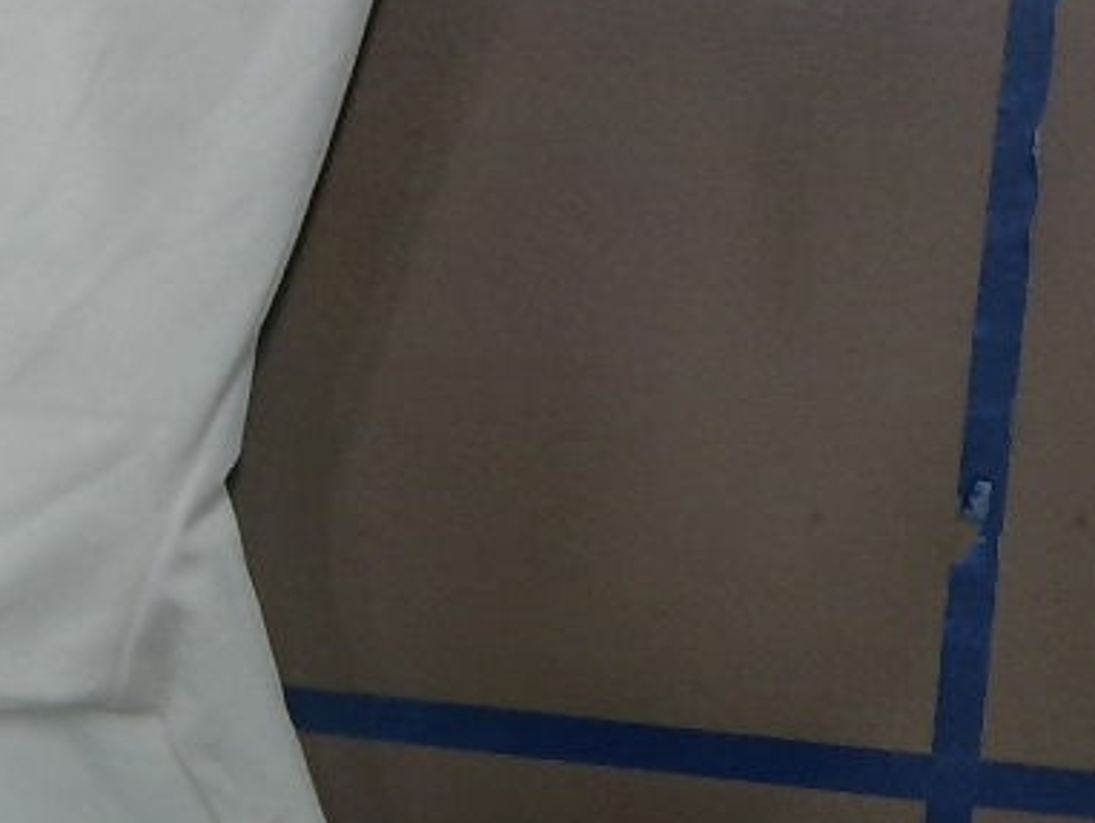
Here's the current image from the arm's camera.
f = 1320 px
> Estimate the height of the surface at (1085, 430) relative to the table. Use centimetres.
0.0 cm.
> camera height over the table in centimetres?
28.1 cm.
